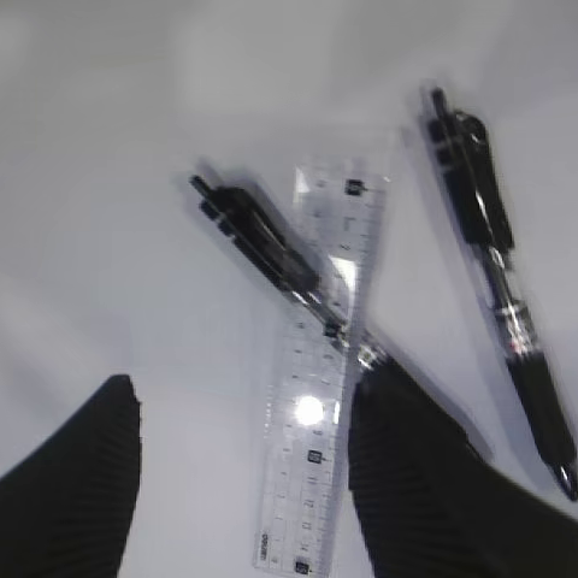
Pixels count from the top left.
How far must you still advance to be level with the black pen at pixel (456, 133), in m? About 0.084m.
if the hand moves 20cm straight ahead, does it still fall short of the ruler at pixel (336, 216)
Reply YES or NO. NO
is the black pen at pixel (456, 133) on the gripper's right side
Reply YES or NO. YES
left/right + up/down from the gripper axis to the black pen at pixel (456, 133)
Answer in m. It's 0.069m right and 0.035m up.
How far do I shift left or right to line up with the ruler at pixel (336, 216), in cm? Around 3.2cm right.
